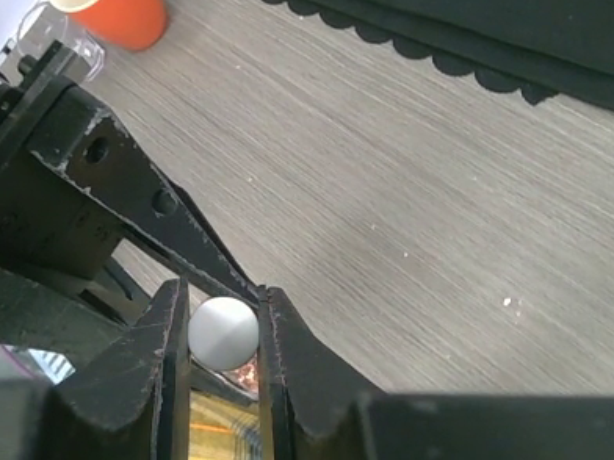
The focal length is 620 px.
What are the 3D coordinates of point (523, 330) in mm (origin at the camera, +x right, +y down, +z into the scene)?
(153, 72, 454)

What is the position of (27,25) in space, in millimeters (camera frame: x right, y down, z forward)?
(-322, -236, 673)

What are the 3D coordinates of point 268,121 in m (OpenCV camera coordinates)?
(-0.035, -0.098, 0.550)

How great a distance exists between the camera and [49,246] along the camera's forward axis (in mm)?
185

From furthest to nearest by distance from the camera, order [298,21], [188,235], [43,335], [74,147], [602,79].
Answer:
[298,21] > [602,79] > [188,235] > [43,335] > [74,147]

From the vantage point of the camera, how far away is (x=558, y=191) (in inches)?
18.33

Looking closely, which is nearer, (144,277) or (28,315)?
(28,315)

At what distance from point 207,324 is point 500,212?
0.39m

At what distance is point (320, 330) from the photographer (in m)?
0.50

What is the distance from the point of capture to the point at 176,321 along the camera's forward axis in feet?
0.36

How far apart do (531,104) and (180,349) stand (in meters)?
0.44

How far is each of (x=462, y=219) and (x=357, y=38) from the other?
185 mm

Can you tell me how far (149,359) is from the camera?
0.09 m

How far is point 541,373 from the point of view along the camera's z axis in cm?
44.5

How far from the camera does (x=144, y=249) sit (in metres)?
0.20

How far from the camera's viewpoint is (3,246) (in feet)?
0.54

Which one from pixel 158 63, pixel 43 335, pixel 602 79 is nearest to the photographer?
pixel 43 335

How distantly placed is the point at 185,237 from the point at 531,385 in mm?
338

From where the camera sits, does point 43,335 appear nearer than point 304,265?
Yes

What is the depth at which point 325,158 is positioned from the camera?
1.727 feet

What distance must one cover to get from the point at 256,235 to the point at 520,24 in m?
0.27

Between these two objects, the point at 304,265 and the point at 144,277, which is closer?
the point at 304,265

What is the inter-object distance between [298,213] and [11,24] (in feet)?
1.52
